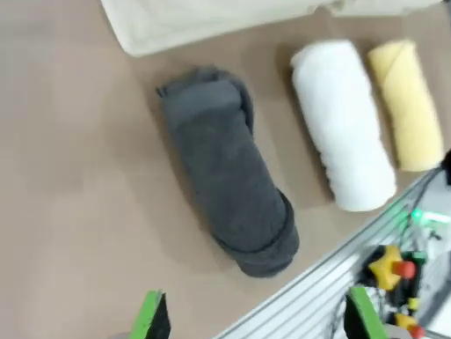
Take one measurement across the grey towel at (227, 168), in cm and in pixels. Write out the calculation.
Real size ≈ 20.6 cm
Endpoints: (190, 71), (269, 276)
Size in pixels = √((269 − 190)² + (276 − 71)²) = 220 px
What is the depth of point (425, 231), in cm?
79.6
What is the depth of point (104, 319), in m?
0.277
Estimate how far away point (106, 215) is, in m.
0.274
